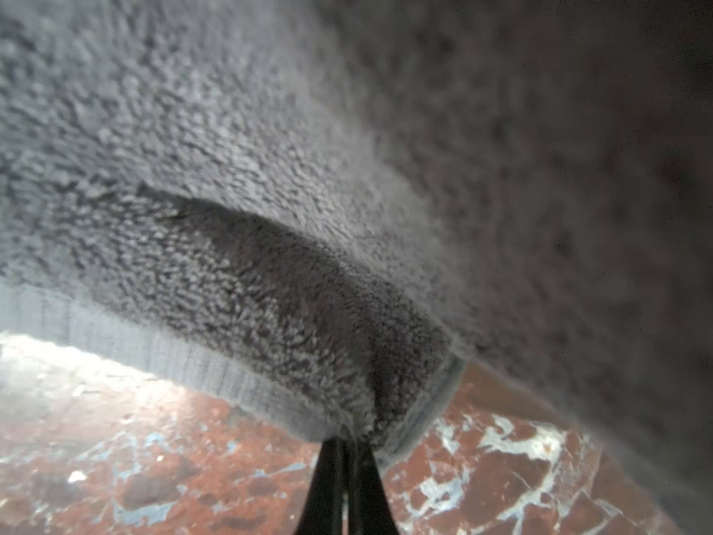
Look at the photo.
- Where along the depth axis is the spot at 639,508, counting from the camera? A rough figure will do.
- About 19 cm.
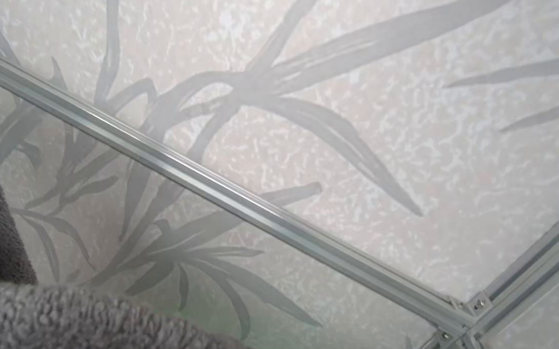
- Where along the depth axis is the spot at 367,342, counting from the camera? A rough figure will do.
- About 59 cm.
